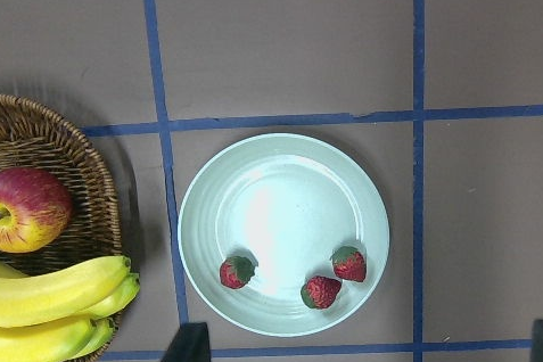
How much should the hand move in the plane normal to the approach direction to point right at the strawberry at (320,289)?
Left by 2.9 cm, then down by 11.3 cm.
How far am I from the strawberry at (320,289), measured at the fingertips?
About 34.7 cm.
